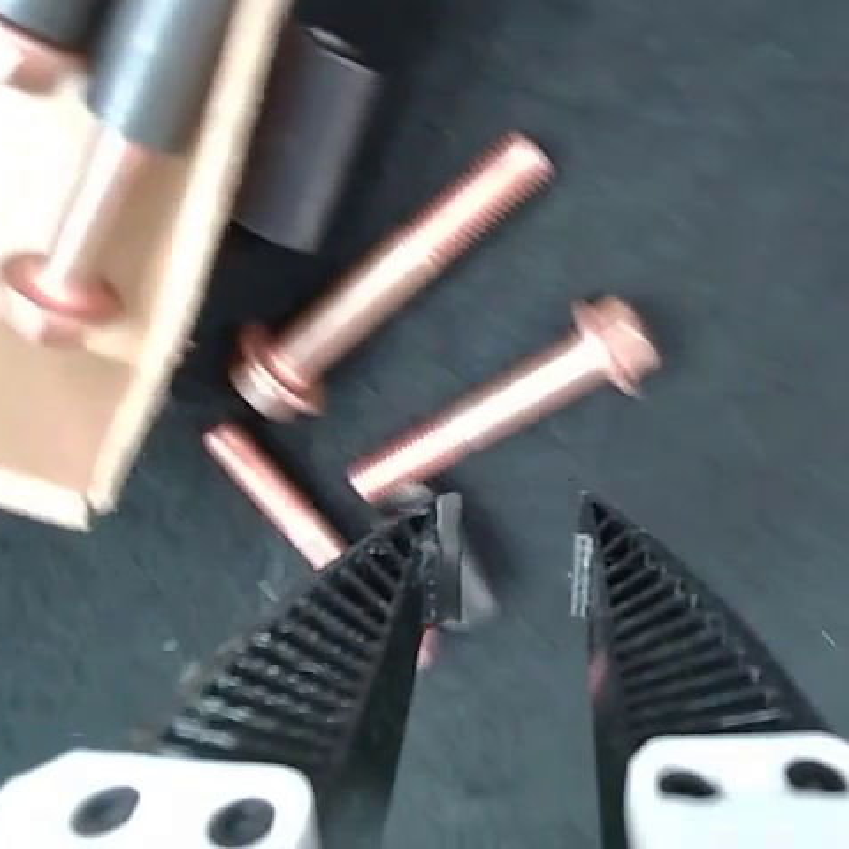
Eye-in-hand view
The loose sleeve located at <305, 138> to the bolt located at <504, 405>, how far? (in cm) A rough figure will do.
6
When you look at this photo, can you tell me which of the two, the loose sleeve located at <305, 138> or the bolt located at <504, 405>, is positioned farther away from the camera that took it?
bolt
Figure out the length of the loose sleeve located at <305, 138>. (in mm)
37
